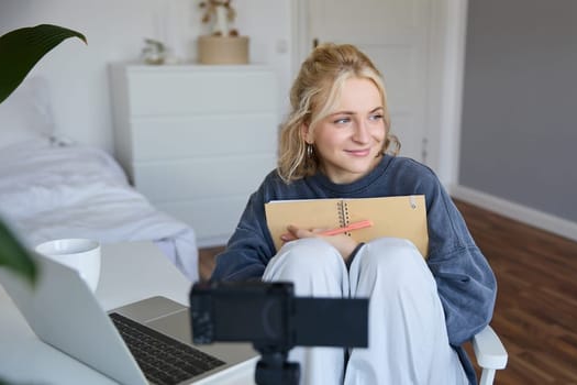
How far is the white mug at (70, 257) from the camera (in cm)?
103.5
